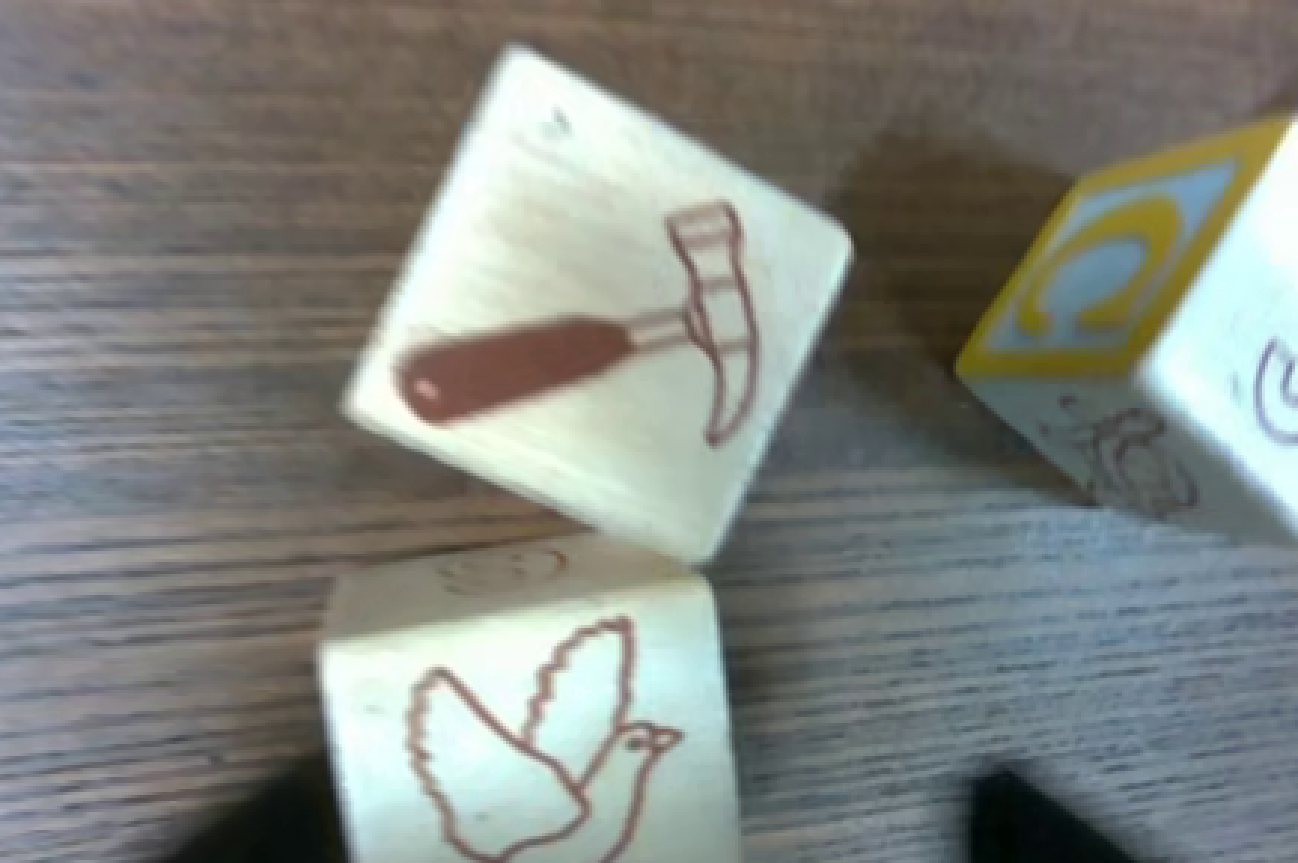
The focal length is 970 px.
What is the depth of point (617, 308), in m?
0.074
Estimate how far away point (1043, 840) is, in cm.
7.5
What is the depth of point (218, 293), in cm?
9.4
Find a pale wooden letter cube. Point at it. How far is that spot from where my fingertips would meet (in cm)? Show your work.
Where the fingertips would meet: at (644, 811), depth ≈ 9.5 cm
Pale wooden letter cube: at (623, 278), depth ≈ 7.4 cm
Ahead = object depth − fingertip depth = 7.4 − 9.5 = -2.1 cm
Right of the fingertips ≈ -0.1 cm
Down from the fingertips ≈ -4.8 cm
Straight-line distance = √(ahead² + right² + down²) = √((-2.1)² + (-0.1)² + (-4.8)²) = 5.2 cm
